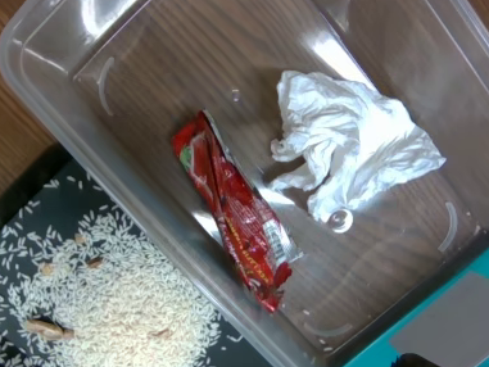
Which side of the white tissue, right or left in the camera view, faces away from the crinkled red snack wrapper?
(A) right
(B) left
A
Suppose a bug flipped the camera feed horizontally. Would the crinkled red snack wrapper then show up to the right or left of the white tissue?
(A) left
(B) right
B
